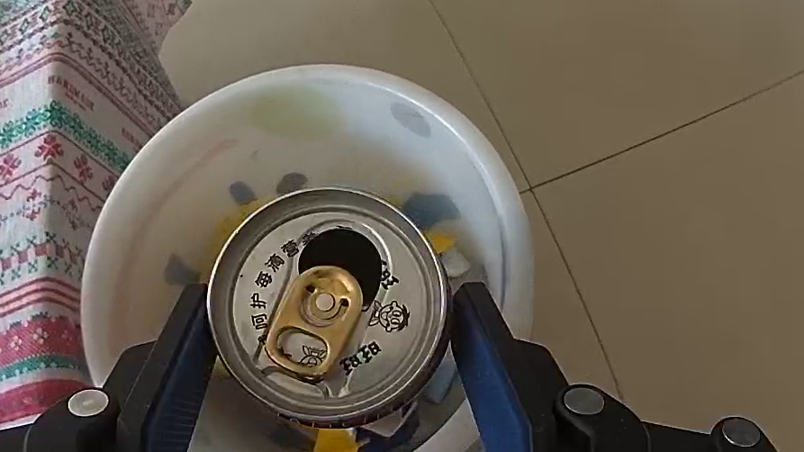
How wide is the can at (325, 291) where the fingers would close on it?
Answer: roughly 4.9 cm
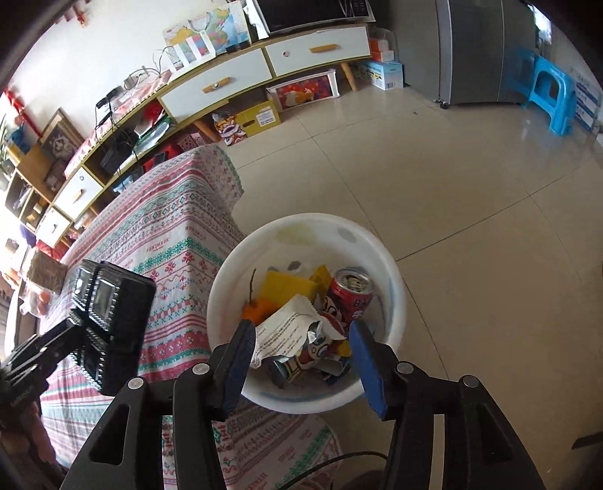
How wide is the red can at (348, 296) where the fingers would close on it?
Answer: roughly 4.7 cm
